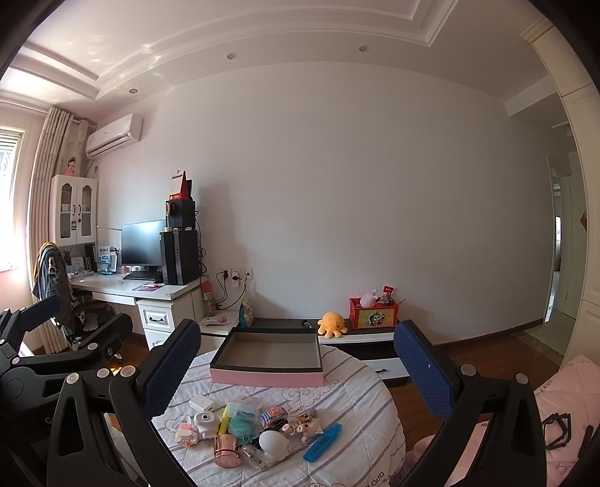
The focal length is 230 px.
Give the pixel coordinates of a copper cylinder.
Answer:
(227, 451)

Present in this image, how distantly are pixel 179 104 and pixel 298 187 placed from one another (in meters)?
1.45

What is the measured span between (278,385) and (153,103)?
2.62m

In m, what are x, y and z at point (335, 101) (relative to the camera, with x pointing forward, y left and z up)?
(1.557, -0.326, 1.268)

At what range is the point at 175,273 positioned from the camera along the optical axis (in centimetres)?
142.4

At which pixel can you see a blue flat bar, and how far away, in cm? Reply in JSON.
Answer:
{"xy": [322, 442], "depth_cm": 31.0}

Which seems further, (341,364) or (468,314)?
(468,314)

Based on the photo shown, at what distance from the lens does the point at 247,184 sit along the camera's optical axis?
1671 mm

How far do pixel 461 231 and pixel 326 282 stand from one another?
124.9 cm

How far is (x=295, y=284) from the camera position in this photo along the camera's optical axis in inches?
67.65

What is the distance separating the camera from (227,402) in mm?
433

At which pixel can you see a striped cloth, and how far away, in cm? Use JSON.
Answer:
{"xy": [360, 445], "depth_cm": 30.2}

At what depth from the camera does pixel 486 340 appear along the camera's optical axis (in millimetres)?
1647

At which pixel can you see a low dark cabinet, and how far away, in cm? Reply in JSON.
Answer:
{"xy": [371, 338], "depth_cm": 135.3}

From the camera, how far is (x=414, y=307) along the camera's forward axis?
167.7 centimetres

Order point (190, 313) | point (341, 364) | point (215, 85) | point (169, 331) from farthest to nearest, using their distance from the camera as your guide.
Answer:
1. point (215, 85)
2. point (190, 313)
3. point (169, 331)
4. point (341, 364)

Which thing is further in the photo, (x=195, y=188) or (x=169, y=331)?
(x=195, y=188)

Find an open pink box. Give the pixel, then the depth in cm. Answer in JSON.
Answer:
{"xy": [267, 376], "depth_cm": 50.1}

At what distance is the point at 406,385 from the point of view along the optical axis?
1.34 m

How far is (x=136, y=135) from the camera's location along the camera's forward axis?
1634mm

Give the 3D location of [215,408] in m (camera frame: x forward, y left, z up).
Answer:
(0.408, 0.176, -0.334)

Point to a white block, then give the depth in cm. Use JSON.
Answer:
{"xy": [202, 403], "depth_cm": 39.9}

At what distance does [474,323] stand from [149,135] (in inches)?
141.30
